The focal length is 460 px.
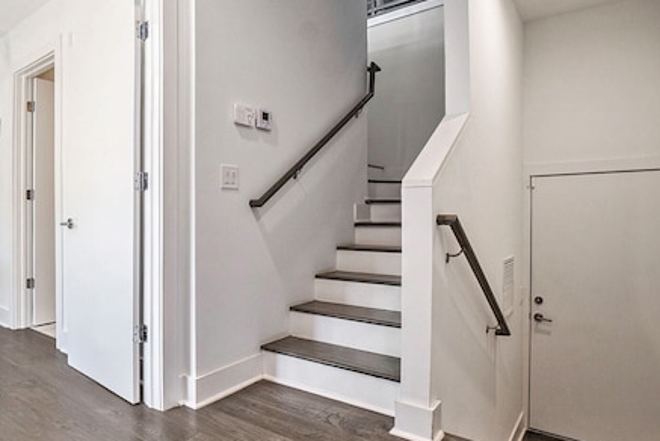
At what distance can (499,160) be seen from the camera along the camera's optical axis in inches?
127

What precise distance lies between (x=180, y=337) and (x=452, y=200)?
5.00 feet

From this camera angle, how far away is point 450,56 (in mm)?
2542

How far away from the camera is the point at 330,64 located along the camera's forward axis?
3.34 m

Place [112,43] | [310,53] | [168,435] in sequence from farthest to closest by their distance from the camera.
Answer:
[310,53]
[112,43]
[168,435]

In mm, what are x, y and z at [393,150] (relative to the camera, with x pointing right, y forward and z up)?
(622, 4702, 712)

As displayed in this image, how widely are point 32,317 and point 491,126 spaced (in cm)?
395

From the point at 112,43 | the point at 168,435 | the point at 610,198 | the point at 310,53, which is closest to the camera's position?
the point at 168,435

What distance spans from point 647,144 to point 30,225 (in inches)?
196

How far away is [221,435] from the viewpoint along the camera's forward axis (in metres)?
1.99

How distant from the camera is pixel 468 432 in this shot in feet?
8.45

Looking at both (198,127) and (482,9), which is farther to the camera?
(482,9)

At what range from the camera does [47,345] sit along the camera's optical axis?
326cm

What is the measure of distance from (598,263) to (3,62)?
534 cm

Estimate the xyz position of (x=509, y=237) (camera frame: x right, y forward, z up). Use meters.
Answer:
(1.36, 3.65, -0.13)

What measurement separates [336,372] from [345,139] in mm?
1792

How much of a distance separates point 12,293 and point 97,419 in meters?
2.28

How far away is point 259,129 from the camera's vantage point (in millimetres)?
2647

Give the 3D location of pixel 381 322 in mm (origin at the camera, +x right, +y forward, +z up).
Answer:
(268, 2519, -552)

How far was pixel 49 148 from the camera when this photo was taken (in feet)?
12.6

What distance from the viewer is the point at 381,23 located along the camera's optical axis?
4.80m

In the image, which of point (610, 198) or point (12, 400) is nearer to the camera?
point (12, 400)

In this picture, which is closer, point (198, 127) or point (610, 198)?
point (198, 127)
